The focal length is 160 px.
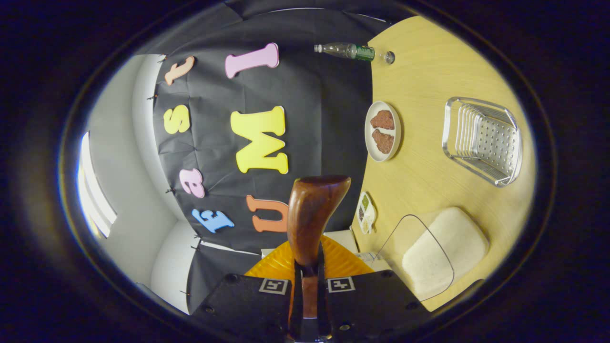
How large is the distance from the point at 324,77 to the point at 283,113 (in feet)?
0.863

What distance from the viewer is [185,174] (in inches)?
31.71

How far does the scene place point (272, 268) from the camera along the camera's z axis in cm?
8.2

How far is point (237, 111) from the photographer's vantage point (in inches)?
25.18

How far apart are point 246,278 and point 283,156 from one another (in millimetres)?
695

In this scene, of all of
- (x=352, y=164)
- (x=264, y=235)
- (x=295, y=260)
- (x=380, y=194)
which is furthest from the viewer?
(x=264, y=235)

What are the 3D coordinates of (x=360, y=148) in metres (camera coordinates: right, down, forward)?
(0.256, -0.137, 0.685)

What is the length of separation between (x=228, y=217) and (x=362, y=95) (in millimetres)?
1103

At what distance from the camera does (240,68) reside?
1.664 ft

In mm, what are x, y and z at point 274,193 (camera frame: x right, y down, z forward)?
(-175, 117, 814)

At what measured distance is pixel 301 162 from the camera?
0.732 metres

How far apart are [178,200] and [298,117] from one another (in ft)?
3.753

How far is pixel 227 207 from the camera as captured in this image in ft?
2.835

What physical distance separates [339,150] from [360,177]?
18.9cm

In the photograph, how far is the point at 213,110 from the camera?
24.95 inches

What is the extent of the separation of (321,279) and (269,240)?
0.967 m

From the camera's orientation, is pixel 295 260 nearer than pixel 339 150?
Yes

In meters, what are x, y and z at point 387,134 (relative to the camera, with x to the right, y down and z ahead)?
(0.254, -0.142, 0.416)

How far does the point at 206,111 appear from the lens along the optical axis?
63.4 cm

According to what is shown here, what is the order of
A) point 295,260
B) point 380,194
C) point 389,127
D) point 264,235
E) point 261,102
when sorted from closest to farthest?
point 295,260, point 389,127, point 380,194, point 261,102, point 264,235

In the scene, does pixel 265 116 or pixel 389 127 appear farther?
pixel 265 116

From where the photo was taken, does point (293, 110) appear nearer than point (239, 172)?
Yes

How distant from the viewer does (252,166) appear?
75.9 centimetres
